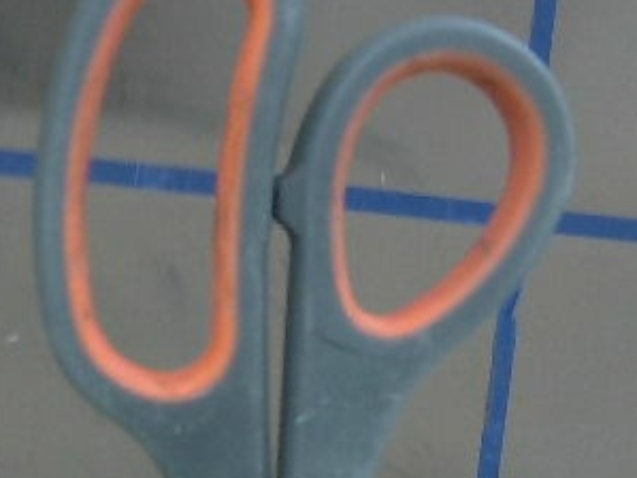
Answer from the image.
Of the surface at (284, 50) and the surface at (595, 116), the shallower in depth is the surface at (284, 50).
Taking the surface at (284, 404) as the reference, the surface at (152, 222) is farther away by 23 centimetres.
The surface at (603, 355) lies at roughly 44 centimetres from the camera.
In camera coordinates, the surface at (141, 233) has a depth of 38 centimetres.
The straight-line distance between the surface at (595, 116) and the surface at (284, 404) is 32 centimetres.
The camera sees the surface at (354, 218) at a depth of 40 centimetres.
